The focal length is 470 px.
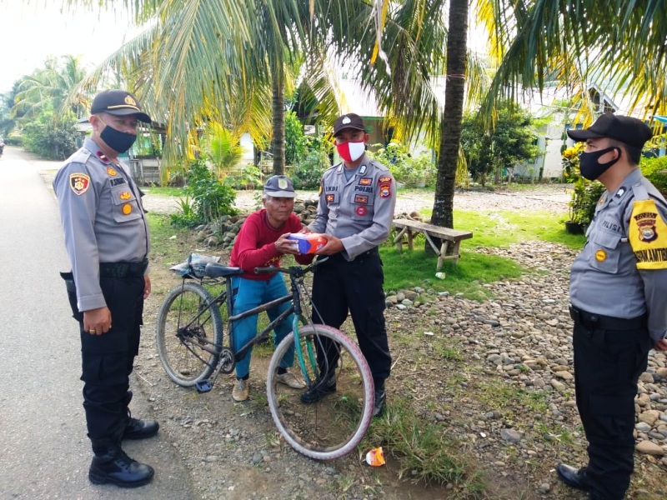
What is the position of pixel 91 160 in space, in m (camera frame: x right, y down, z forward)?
(-1.31, -0.48, 2.52)

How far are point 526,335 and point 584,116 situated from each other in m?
4.53

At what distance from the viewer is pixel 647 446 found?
9.42ft

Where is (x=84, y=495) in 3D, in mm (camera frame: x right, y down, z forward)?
(-1331, 1314, 2496)

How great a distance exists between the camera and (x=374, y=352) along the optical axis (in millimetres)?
3139

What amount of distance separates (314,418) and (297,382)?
38cm

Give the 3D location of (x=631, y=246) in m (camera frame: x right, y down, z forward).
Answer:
(1.33, -0.02, 2.09)

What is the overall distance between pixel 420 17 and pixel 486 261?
134 inches

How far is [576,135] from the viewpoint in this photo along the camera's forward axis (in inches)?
95.7

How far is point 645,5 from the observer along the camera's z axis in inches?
144

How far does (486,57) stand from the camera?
868cm

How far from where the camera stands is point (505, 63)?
16.3ft

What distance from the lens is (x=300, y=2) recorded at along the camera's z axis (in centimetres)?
543

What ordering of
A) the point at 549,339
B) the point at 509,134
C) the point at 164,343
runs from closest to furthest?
1. the point at 164,343
2. the point at 549,339
3. the point at 509,134

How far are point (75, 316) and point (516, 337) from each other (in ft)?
12.3

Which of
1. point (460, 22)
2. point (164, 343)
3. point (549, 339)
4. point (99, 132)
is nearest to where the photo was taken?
point (99, 132)

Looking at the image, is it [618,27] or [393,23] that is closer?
[618,27]

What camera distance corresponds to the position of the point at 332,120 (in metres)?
8.56

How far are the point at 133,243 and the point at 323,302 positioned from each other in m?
1.28

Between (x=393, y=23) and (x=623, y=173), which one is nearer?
(x=623, y=173)

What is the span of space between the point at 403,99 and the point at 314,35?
1.42 metres

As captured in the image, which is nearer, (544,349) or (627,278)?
(627,278)

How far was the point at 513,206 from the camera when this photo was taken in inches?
505
